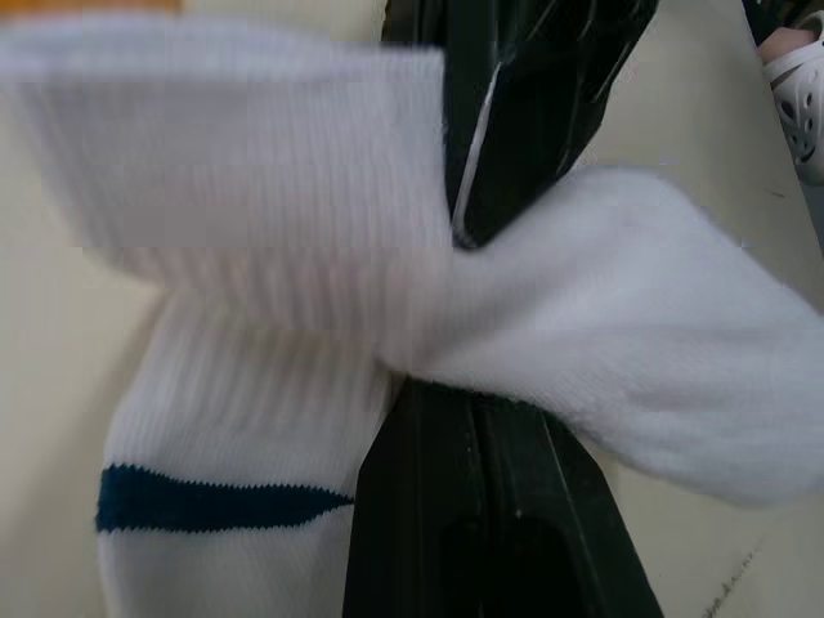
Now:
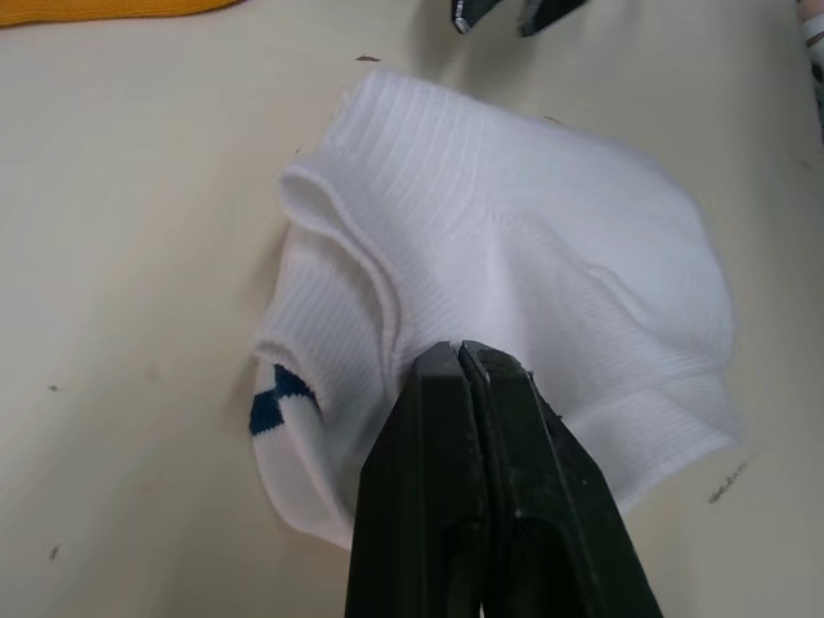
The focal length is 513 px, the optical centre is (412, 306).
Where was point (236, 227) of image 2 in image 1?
[103, 295]
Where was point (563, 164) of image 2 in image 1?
hidden
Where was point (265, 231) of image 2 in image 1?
[138, 298]
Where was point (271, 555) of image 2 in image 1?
out of view
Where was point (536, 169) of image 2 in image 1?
hidden
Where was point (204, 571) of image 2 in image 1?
out of view
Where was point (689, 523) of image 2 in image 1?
out of view
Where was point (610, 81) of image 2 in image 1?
hidden
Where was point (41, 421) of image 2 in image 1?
out of view
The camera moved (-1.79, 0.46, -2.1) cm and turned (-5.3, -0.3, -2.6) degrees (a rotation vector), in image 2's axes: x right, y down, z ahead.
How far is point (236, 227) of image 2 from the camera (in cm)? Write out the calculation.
In image 1: (103, 295)
Lens distortion: small
Without the rotation = (103, 295) rotated by (5.3, 0.3, 2.6) degrees = (106, 233)
Disparity in x = 106 - 236 = -130 px
Pixels from centre = 106 - 412 = -306 px
Depth = (focal length · move right - pixels from centre · move ahead) / disparity = (513 · (-1.79) - (-306) · (-2.1)) / (-130) = (-918.27 - 642.6) / (-130) = -1560.87 / (-130) = 12.0 cm
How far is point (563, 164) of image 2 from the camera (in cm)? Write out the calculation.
In image 1: hidden, so can't triangulate
Depth ≈ 12.4 cm
